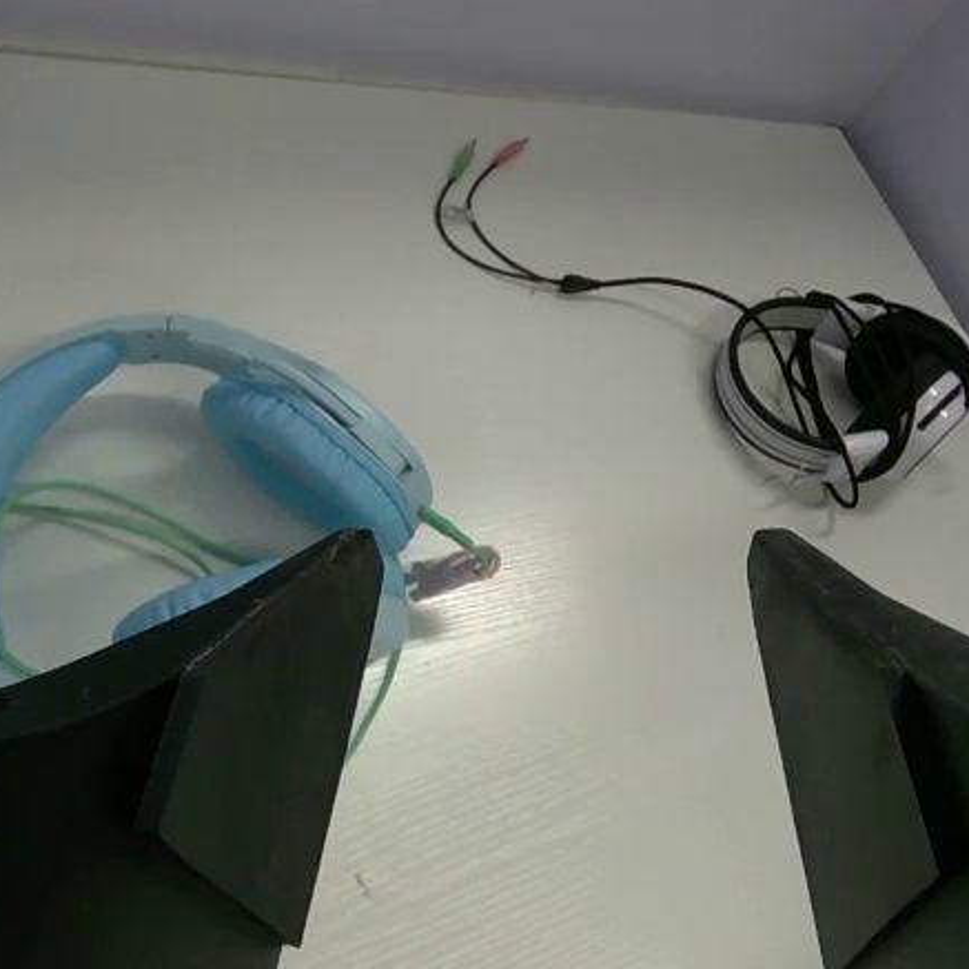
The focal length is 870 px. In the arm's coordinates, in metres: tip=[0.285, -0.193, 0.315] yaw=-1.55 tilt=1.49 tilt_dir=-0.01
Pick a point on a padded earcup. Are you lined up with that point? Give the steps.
Padded earcup: at (309, 464)
Where the gripper would land if it went straight down: (286, 839)
Error right in the image ~ -0.029 m (as if seen from straight overhead; perspective puts the point's pixel right of the landing spot)
Error up in the image ~ 0.139 m
Image right, in the arm's axes = (cos(yaw), sin(yaw)) = (cos(-1.55), sin(-1.55)) = (0.021, -1.000)
Image up, in the arm's axes = (-sin(yaw), cos(yaw)) = (1.000, 0.021)
Move = error right * image right + error up * image up = -0.029 * (0.021, -1.000) + 0.139 * (1.000, 0.021) = (0.138, 0.032) m
New position = tip + move = (0.285, -0.193) + (0.138, 0.032) = (0.423, -0.161) m
Distance to move = sqrt(0.138**2 + 0.032**2) = 0.142 m
Lined up (within 0.02 m)? 0.142 >= 0.02, so no
